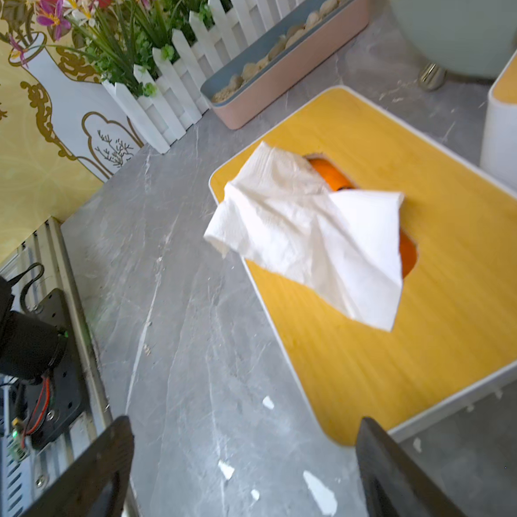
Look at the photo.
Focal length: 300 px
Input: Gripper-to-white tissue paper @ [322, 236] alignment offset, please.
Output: To aim the arm at the white tissue paper @ [322, 236], jog it 1.7 inches right and 1.1 inches up.
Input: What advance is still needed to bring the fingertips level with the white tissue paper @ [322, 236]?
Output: Moving straight along its axis, the tool tip reaches the level of the white tissue paper @ [322, 236] after 3.5 inches.
